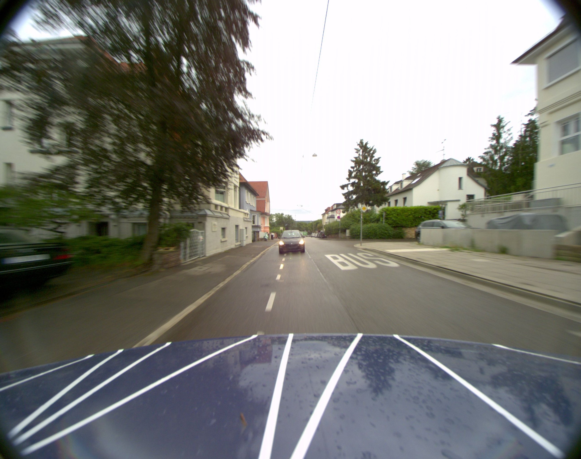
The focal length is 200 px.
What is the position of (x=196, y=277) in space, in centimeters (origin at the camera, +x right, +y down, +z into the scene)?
(-320, 152, 683)

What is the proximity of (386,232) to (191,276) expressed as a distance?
69.6ft

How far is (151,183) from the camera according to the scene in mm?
5468

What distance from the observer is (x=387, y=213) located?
23.4m

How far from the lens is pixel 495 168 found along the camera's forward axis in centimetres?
3327

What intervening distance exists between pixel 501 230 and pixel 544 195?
4889 millimetres

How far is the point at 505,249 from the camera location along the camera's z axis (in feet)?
27.0

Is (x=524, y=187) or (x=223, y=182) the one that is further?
(x=524, y=187)

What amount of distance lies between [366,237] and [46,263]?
77.2ft

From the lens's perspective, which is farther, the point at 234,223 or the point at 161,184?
the point at 234,223

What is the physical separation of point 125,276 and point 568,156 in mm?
20225

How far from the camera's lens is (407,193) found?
29.1m

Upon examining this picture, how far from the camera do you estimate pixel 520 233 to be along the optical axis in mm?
8636

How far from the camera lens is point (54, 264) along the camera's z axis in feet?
14.4

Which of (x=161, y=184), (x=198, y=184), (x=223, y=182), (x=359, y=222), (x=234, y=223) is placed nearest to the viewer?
(x=161, y=184)

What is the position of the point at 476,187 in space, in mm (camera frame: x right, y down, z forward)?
(24836, -5872, 27398)

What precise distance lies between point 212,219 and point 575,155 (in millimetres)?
18527

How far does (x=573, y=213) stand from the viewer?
28.0 ft

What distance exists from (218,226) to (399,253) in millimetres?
10050

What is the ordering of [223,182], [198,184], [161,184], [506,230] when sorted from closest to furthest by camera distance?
[161,184] < [198,184] < [223,182] < [506,230]

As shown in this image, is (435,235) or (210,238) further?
(435,235)

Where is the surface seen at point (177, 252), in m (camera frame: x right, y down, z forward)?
(-4.28, 0.77, 7.64)

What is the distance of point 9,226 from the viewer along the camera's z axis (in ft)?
17.3
